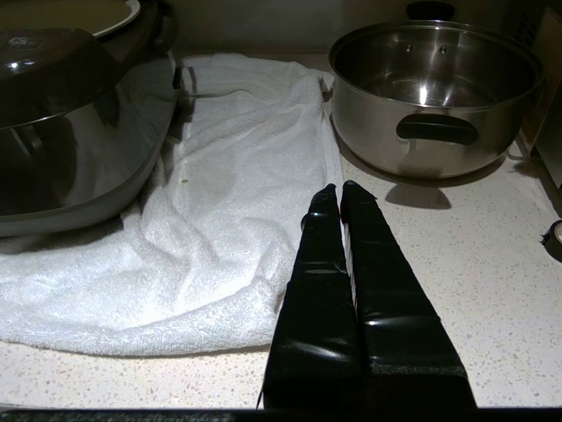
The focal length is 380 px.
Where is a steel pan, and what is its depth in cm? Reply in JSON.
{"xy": [434, 93], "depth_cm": 56.2}
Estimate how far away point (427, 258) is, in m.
0.394
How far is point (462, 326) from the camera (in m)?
0.342
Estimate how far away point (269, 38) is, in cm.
67.2
